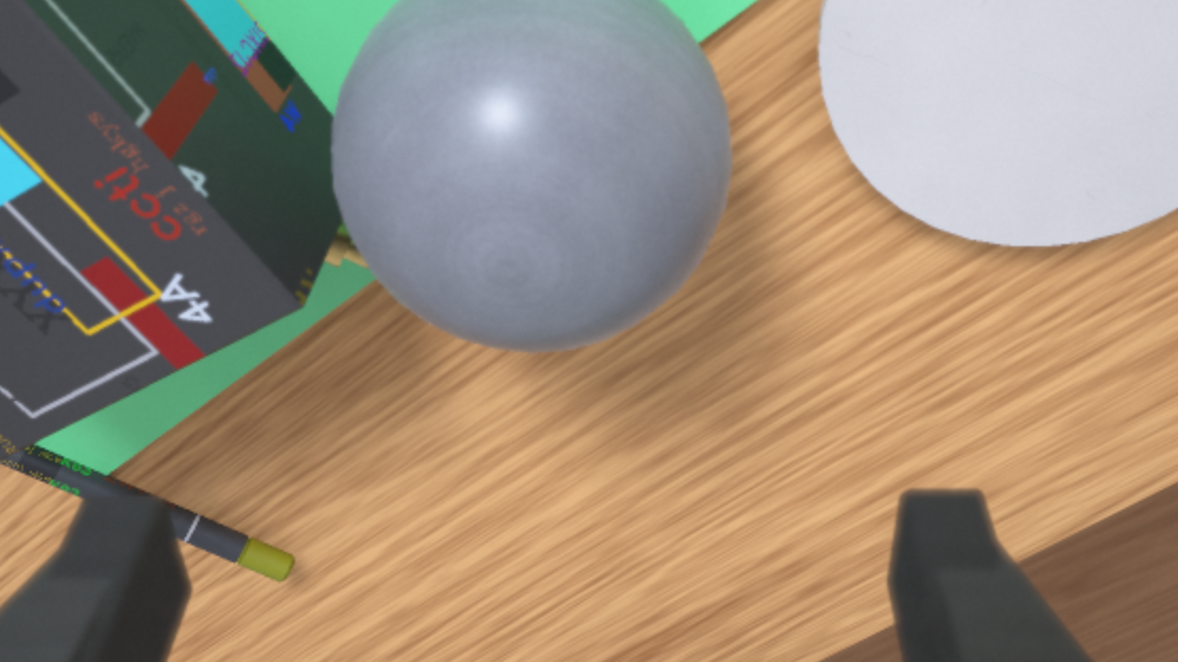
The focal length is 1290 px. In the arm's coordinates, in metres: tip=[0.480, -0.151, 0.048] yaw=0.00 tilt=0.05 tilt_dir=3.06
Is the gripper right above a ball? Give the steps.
Ball: pixel (531, 151)
Where the gripper would land: (604, 110)
Gap right in the picture ≈ -0.010 m
Gap up in the picture ≈ -0.003 m
Picture right, in the arm's axes = (cos(yaw), sin(yaw)) = (cos(0.00), sin(0.00)) = (1.000, 0.000)
Picture up, in the arm's axes = (-sin(yaw), cos(yaw)) = (0.000, 1.000)
Move = gap right * picture right + gap up * picture up = -0.010 * (1.000, 0.000) + (-0.003) * (0.000, 1.000) = (-0.010, -0.003) m
Goal = tip + move = (0.480, -0.151) + (-0.010, -0.003) = (0.470, -0.154) m
Distance to move = sqrt((-0.010)^2 + (-0.003)^2) = 0.010 m
Lined up (within 0.02 m)? 0.010 < 0.02, so yes
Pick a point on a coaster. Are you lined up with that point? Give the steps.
Coaster: pixel (1072, 13)
Where the gripper would land: (604, 110)
Gap right in the picture ≈ 0.080 m
Gap up in the picture ≈ -0.007 m (measured in the arm's xy plane; from this camera angle, the point appears above the landing spot)
Picture right, in the arm's axes = (cos(yaw), sin(yaw)) = (cos(0.00), sin(0.00)) = (1.000, 0.000)
Picture up, in the arm's axes = (-sin(yaw), cos(yaw)) = (0.000, 1.000)
Move = gap right * picture right + gap up * picture up = 0.080 * (1.000, 0.000) + (-0.007) * (0.000, 1.000) = (0.080, -0.007) m
Goal = tip + move = (0.480, -0.151) + (0.080, -0.007) = (0.560, -0.158) m
Distance to move = sqrt(0.080^2 + (-0.007)^2) = 0.080 m
Lined up (within 0.02 m)? 0.080 >= 0.02, so no
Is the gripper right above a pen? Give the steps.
Pen: pixel (68, 476)
Where the gripper would land: (604, 110)
Gap right in the picture ≈ -0.136 m
Gap up in the picture ≈ -0.127 m
Picture right, in the arm's axes = (cos(yaw), sin(yaw)) = (cos(0.00), sin(0.00)) = (1.000, 0.000)
Picture up, in the arm's axes = (-sin(yaw), cos(yaw)) = (0.000, 1.000)
Move = gap right * picture right + gap up * picture up = -0.136 * (1.000, 0.000) + (-0.127) * (0.000, 1.000) = (-0.136, -0.127) m
Goal = tip + move = (0.480, -0.151) + (-0.136, -0.127) = (0.344, -0.278) m
Distance to move = sqrt((-0.136)^2 + (-0.127)^2) = 0.186 m
Lined up (within 0.02 m)? 0.186 >= 0.02, so no
